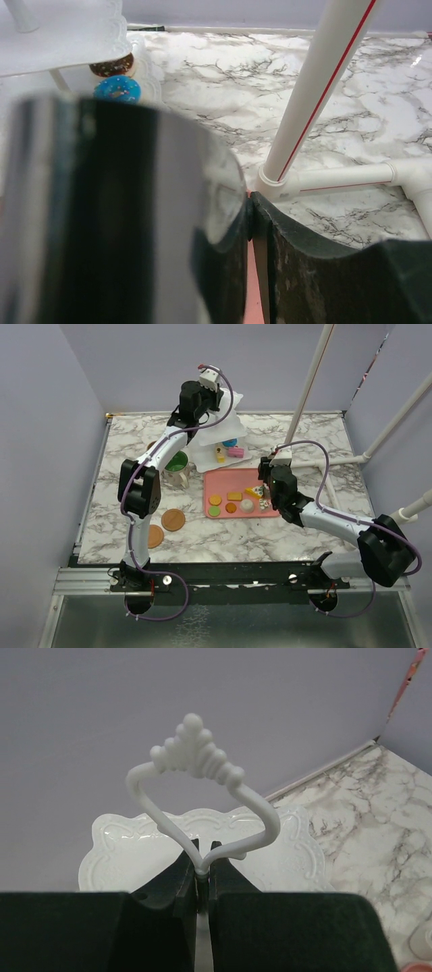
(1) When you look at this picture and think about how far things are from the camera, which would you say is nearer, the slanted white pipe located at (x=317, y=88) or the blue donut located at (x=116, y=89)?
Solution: The slanted white pipe.
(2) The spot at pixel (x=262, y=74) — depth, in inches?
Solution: ~17.1 in.
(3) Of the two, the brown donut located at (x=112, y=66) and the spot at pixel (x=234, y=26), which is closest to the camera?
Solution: The brown donut located at (x=112, y=66).
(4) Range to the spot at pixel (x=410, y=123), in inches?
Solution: ~15.5 in.
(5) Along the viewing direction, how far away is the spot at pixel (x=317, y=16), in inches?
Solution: ~19.4 in.
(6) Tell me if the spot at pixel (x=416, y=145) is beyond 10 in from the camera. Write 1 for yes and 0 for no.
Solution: 1
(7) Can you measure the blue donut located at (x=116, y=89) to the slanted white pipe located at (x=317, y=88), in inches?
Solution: ~10.2 in.
